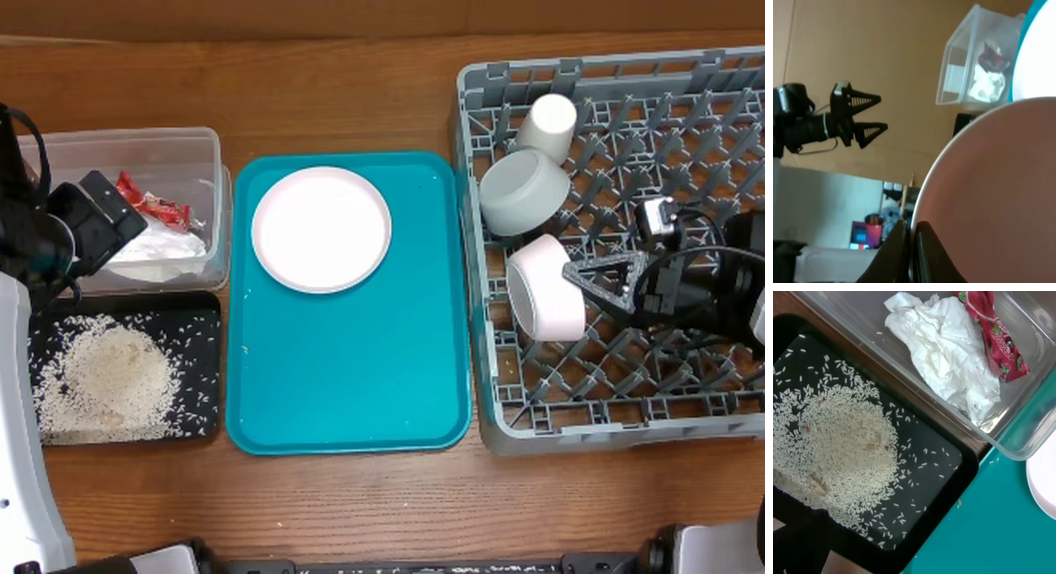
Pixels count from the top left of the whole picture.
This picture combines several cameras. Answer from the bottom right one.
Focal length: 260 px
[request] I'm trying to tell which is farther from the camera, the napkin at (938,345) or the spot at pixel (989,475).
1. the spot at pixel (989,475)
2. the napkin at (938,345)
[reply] 1
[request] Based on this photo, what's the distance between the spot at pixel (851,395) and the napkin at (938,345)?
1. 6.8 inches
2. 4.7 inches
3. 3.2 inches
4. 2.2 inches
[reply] 2
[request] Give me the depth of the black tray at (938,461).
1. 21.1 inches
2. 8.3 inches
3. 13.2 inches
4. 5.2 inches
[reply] 3
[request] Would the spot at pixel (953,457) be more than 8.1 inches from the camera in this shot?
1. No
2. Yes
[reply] 2
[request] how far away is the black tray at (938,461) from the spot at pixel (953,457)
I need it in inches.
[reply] 0.8 inches
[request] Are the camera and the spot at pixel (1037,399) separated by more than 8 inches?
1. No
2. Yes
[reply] 2
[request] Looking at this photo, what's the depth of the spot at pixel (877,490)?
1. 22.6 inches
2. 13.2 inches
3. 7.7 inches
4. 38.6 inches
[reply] 2
